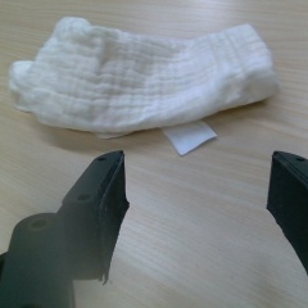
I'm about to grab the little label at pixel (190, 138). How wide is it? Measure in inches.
I'd estimate 1.1 inches.

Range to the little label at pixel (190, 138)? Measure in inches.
The depth is 7.5 inches.

